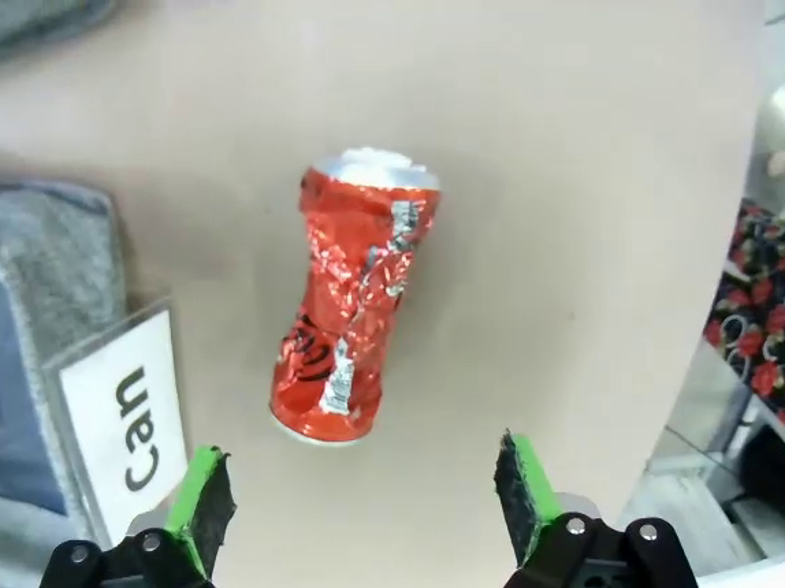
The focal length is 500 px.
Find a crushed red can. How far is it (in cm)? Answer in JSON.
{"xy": [369, 201], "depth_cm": 17.5}
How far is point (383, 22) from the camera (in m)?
0.183
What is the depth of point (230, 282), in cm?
24.0
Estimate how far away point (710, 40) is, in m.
0.170
